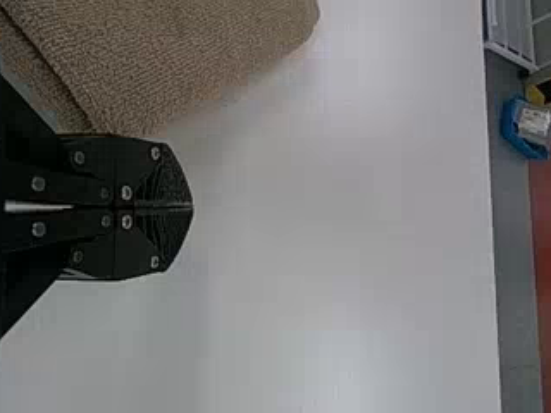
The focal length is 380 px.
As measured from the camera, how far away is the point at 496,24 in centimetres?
170.0

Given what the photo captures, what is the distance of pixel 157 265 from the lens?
17.3cm

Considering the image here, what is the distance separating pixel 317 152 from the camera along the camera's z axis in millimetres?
289

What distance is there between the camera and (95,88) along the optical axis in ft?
0.63

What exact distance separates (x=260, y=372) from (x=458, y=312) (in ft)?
0.66

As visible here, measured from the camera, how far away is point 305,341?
265 mm

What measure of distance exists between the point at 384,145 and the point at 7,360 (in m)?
0.29

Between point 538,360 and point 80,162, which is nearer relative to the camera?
point 80,162

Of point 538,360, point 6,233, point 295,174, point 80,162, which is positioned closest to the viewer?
point 6,233

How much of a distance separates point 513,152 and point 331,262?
196.8 centimetres

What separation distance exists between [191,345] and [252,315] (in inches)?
1.62

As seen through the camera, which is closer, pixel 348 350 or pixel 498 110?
pixel 348 350

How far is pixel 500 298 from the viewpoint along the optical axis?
163.0 cm

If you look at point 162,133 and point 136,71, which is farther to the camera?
point 162,133

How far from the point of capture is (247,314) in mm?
250

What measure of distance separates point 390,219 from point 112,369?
0.736ft

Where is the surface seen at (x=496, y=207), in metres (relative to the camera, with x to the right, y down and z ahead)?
(1.070, 0.005, 1.697)

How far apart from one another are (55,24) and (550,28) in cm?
234.0

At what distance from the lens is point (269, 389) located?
24.9cm

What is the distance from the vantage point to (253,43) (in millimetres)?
240

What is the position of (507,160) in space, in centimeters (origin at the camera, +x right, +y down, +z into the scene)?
(117.9, -23.3, 177.8)

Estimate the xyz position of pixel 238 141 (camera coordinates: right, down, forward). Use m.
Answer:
(-0.025, -0.045, 0.262)

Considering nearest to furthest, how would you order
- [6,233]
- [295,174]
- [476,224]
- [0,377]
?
[6,233] → [0,377] → [295,174] → [476,224]
